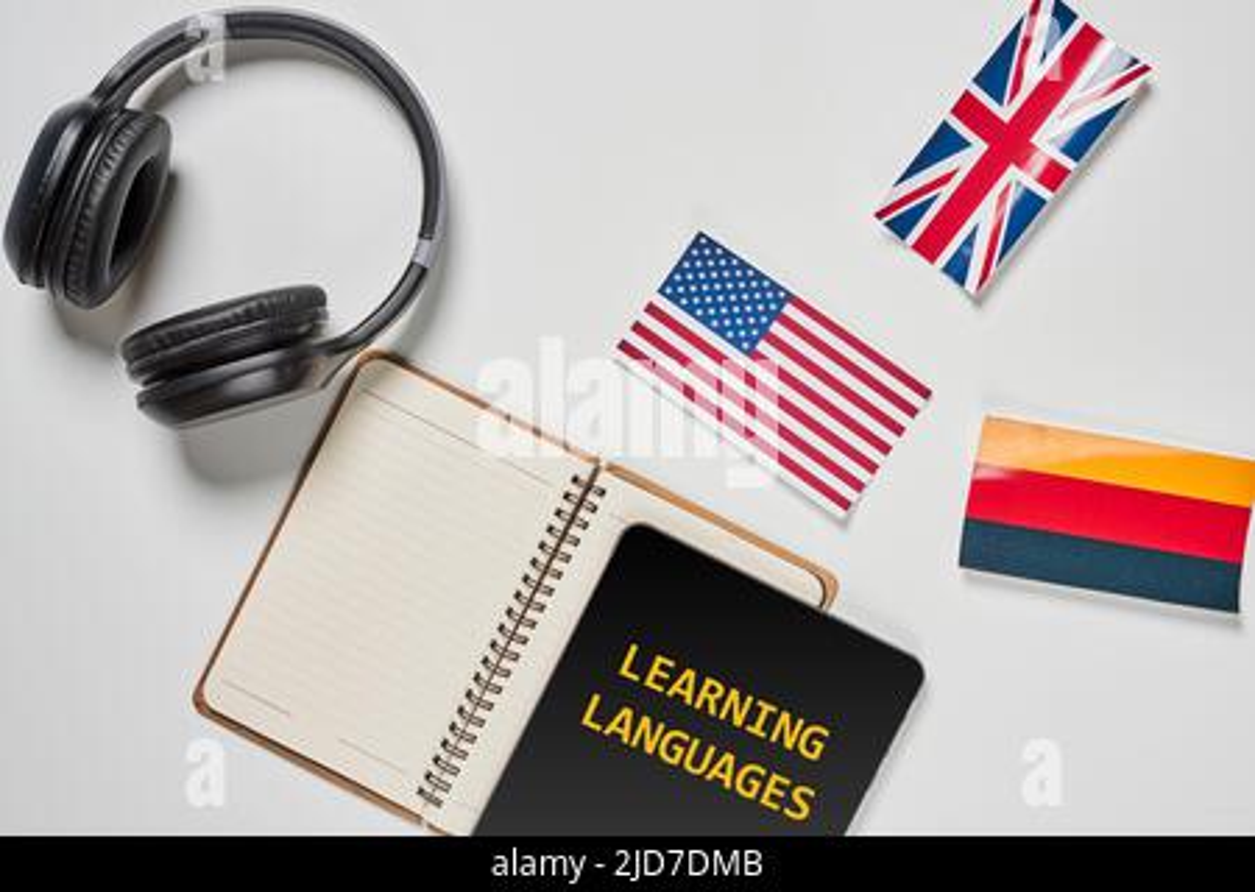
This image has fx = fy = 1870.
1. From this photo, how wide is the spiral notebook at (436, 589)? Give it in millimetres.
I'd put it at 191 mm.
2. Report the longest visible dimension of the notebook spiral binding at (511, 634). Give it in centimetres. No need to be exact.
It's 14 cm long.
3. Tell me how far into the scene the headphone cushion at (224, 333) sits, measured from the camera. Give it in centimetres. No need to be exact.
About 67 cm.
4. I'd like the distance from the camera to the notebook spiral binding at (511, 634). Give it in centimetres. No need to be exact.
I'd estimate 73 cm.
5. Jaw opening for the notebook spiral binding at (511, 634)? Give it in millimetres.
I'd put it at 12 mm.
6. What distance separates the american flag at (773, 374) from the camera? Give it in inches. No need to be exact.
Maybe 29 in.
